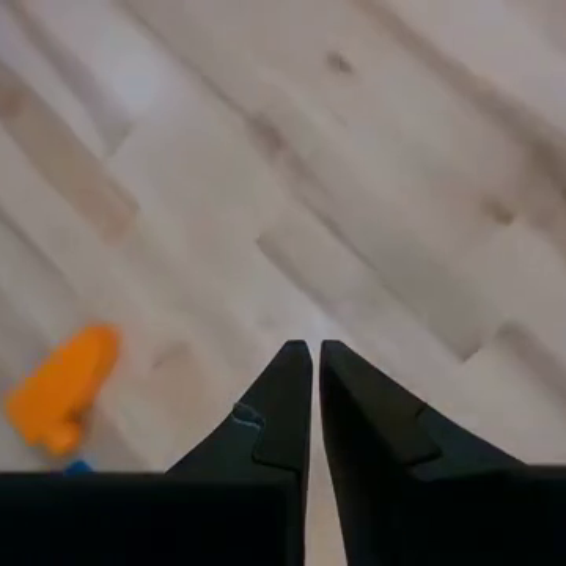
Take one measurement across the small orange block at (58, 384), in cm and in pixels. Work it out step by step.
Physical size ≈ 9.4 cm
Opposite edges: (33, 443), (83, 329)
Size in pixels = √((83 - 33)² + (443 - 329)²) = 124 px
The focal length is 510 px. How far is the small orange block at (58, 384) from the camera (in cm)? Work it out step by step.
Distance from the camera = focal length × physical size / size in pixels = 510 × 9.4 / 124 = 38.7 cm
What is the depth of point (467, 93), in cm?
32.4
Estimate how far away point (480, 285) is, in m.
0.324
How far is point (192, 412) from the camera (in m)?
0.377
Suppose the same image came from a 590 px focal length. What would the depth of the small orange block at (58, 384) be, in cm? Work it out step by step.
Distance from the camera = focal length × physical size / size in pixels = 590 × 9.4 / 124 = 44.7 cm
